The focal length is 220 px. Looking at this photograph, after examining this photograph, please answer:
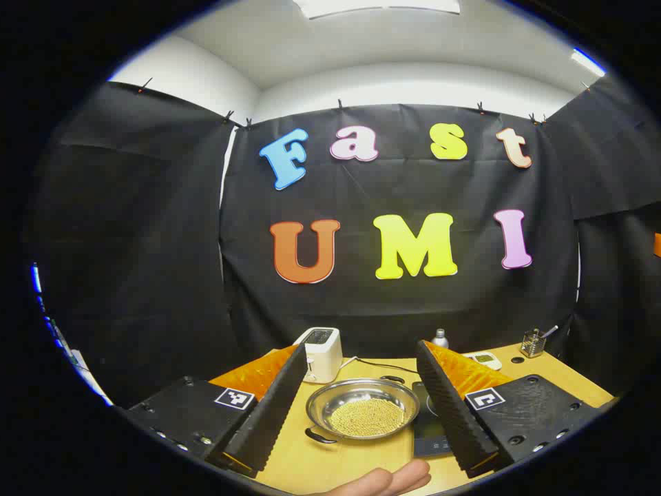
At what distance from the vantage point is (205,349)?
0.757 m

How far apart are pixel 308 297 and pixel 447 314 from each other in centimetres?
59.9

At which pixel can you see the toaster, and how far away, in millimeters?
(321,353), 560 millimeters

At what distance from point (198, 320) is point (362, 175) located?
1.023 meters

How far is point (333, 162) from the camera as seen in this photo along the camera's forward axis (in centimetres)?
95.9

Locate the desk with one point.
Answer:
[335, 465]

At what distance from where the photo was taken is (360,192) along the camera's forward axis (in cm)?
92.4

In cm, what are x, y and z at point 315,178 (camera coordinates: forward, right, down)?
(96.4, -8.0, -36.1)

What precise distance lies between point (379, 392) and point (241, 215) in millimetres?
982

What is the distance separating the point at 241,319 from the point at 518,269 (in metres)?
1.311

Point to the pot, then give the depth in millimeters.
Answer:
[363,408], 413 millimeters

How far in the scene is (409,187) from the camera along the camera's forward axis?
886mm

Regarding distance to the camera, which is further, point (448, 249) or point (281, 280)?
point (281, 280)

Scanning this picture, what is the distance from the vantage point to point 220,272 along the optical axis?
932mm

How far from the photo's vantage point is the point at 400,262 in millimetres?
866

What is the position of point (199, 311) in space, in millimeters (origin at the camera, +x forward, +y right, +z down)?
(799, -583, 298)

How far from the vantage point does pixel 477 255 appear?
2.542 ft

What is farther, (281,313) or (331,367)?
(281,313)

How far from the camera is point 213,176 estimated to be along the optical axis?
97.2 centimetres
